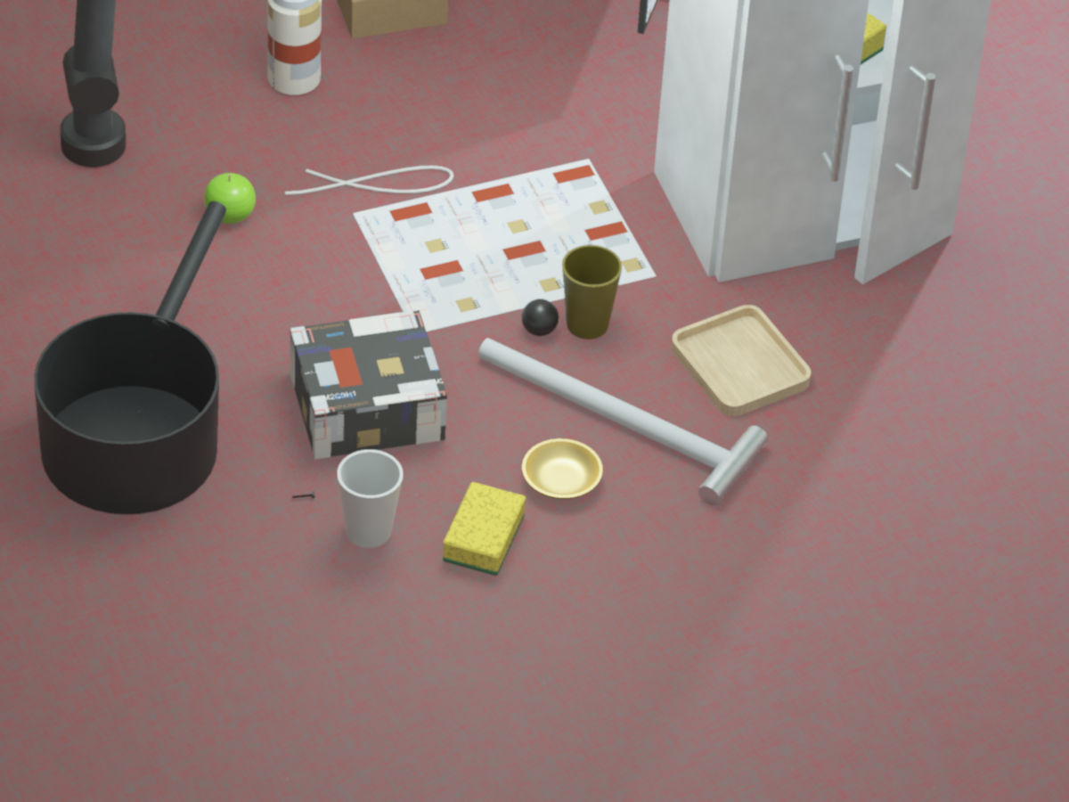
(1) Judging from the image, how far is the pot @ x=132, y=401 from the tray @ x=740, y=360 (m)? Leave out the unit.
Solution: 0.69
(2) Compute the norm of the vector from the spot at x=961, y=35 to the bowl @ x=562, y=469. (Unit: m) Leave out the unit.
Solution: 0.66
(3) How far does the tray @ x=740, y=360 lie from the point of view of this shot (m)? Leave out the unit.
Solution: 4.75
(4) If I drew a straight line from the spot at x=172, y=432 to the cup @ x=369, y=495, how long would it be (m)? Leave out the unit.
Solution: 0.22
(5) How far does the camera sit from the pot @ x=132, y=401 (m)? Leave out the unit.
Solution: 4.66
(6) How far back from the lens is the cup @ x=369, y=495 (m)? Leave out the unit.
Solution: 4.46
(7) What depth would a depth sensor at the camera report for the bowl @ x=562, y=469 (m)? Leave out the unit.
Solution: 4.62
